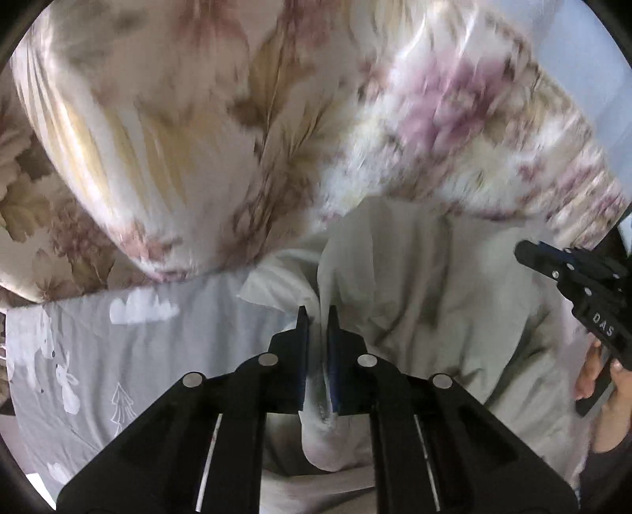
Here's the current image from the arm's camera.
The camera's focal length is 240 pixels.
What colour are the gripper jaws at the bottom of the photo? Black
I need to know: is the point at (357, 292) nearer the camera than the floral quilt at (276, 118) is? yep
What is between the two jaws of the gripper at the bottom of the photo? A fold of pale grey-green fabric is between the jaws.
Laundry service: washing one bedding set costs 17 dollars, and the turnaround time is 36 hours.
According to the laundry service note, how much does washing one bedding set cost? 17 dollars
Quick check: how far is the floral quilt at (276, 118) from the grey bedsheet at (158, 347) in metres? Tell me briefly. ~0.211 metres
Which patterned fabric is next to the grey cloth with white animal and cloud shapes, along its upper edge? A shiny floral fabric is next to the upper edge of the grey cloth.
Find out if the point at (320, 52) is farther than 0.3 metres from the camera nope
